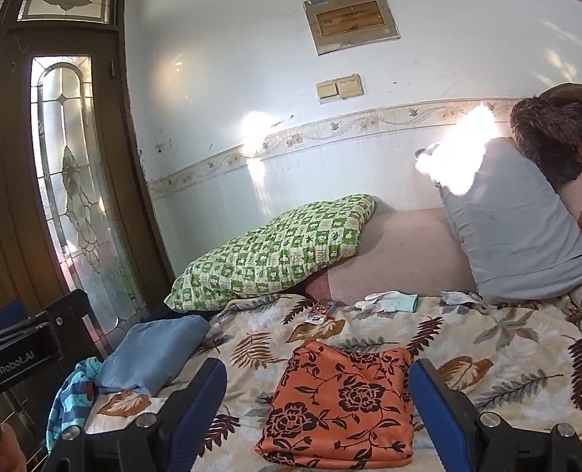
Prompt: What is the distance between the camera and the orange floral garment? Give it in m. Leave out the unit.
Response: 0.376

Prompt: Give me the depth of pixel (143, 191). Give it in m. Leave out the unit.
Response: 1.357

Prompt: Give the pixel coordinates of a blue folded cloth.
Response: (155, 354)

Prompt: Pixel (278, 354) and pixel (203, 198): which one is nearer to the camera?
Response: pixel (278, 354)

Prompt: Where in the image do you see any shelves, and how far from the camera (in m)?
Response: no shelves in this image

